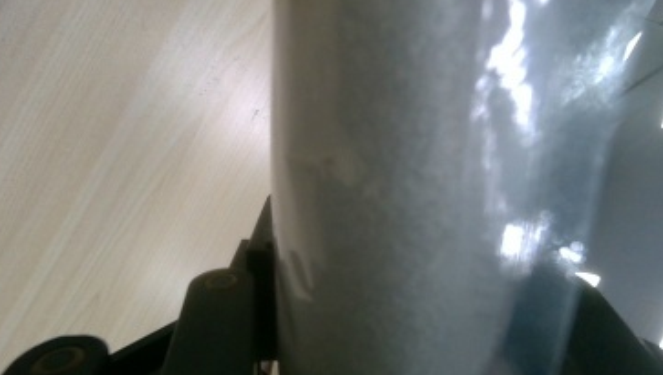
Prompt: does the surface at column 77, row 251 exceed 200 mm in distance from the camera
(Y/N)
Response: Y

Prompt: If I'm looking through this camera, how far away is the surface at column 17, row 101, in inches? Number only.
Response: 6.7

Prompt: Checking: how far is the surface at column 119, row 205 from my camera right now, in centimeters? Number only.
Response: 26.6

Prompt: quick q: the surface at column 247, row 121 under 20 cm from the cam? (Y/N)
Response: N

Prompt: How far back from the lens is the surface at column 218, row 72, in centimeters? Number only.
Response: 28.5

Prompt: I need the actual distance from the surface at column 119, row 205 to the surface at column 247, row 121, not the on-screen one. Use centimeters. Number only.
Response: 13.6

